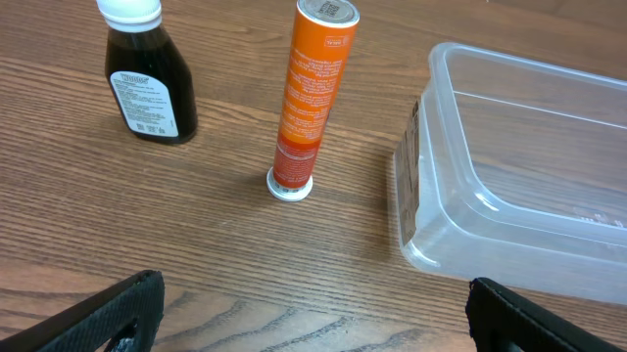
Side offset from my fingertips to the container located at column 519, row 218? (in cm) Count right as positive.
Answer: 9.3
Give the straight-line distance between the dark bottle located at column 147, row 71 and the tool tip. (in cm)
Answer: 16.6
How far is the white cap located at column 131, row 15 from where the fingertips are? (in cm)
Answer: 16.5
What planar nudge makes the fingers point straight at the orange tube bottle located at column 327, row 18? (in cm) Use signs: + is right and up.
Answer: (0.6, 7.4)
how far forward must the claw go to be level with the orange tube bottle located at column 327, row 18
(in cm)
Answer: 7.4
What forward advance puts the fingertips level with the container located at column 519, row 218? (in cm)
Answer: 4.9
